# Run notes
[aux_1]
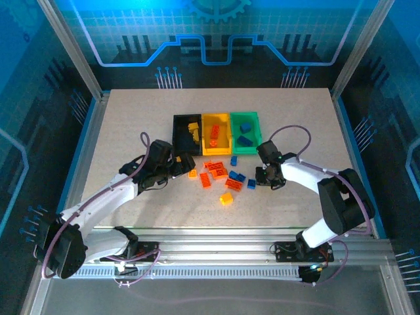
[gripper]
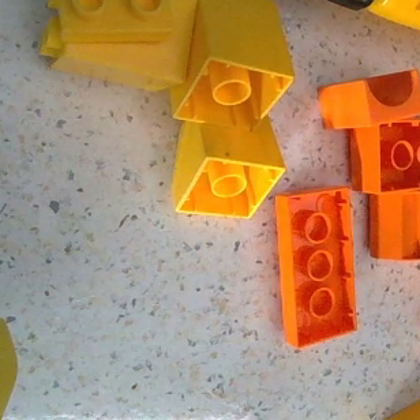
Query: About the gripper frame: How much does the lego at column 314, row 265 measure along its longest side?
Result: 0.065 m.
